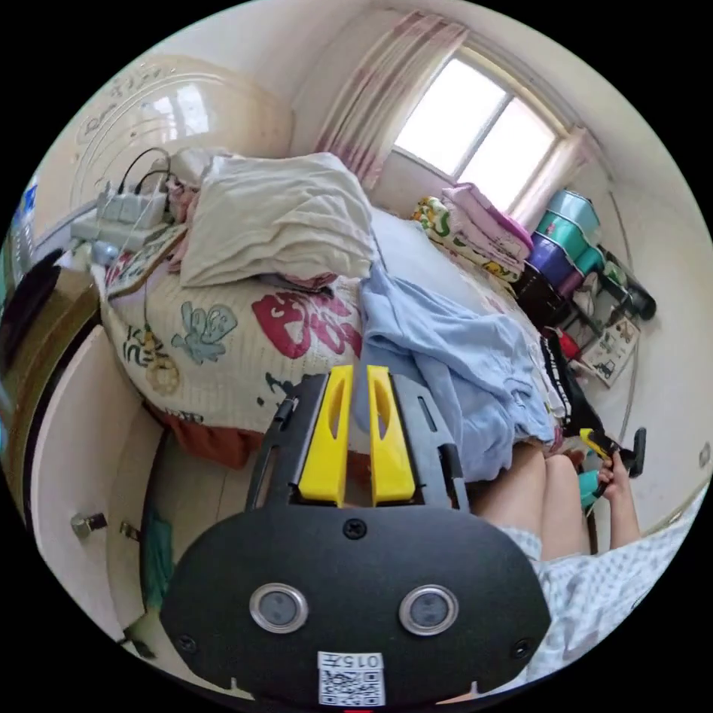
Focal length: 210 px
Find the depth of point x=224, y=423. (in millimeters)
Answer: Point x=224, y=423 sits about 325 mm away.
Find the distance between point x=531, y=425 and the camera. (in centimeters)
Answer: Depth: 35.7 cm.
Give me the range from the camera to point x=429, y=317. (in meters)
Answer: It's about 0.456 m away.
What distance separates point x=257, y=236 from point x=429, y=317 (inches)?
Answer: The distance is about 14.7 in.
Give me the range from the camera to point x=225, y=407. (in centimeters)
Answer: Estimated at 30.9 cm.
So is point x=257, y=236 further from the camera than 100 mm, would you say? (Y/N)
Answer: Y.
